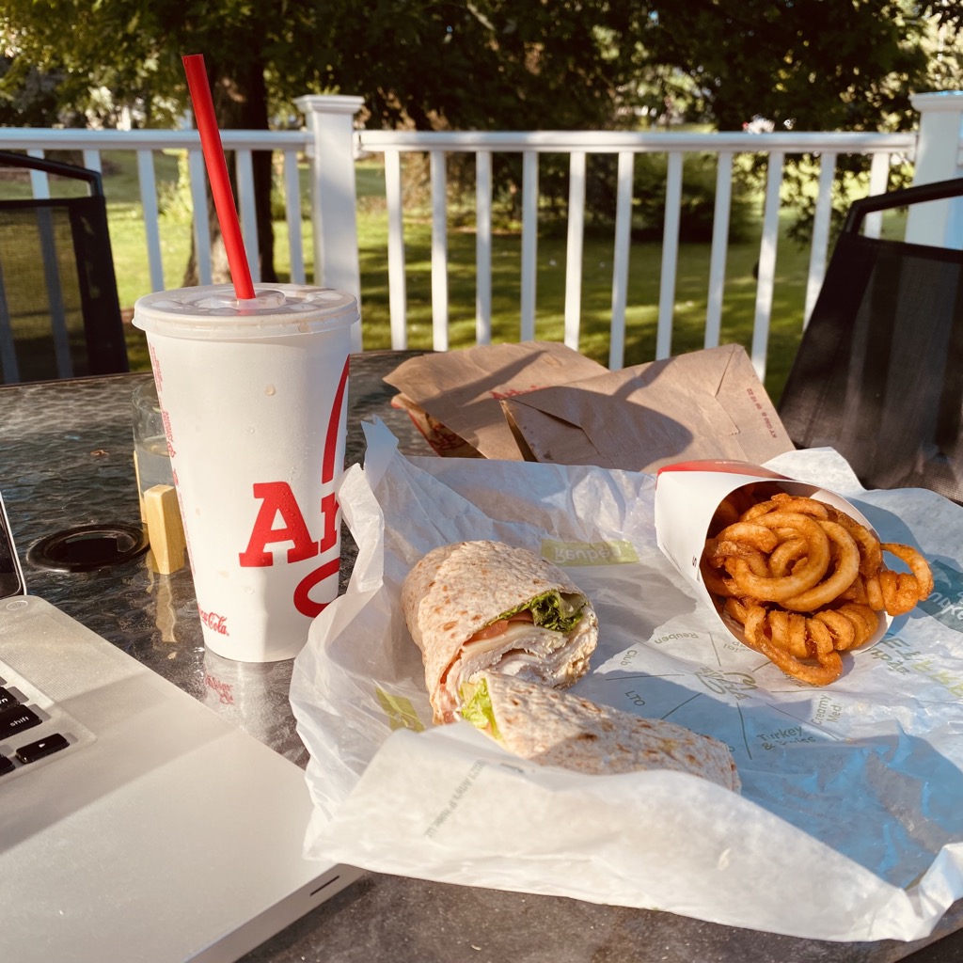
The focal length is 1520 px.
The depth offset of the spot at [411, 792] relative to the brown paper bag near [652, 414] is -421 millimeters.
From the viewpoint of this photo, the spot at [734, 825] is 487 millimeters away.
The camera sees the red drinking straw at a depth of 609 millimeters.
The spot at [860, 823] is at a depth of 573 millimeters.
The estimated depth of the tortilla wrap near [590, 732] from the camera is 544 millimeters.
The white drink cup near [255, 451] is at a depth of 612 millimeters.
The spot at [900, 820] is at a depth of 572 millimeters.
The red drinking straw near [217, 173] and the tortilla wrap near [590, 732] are 265 millimeters apart.
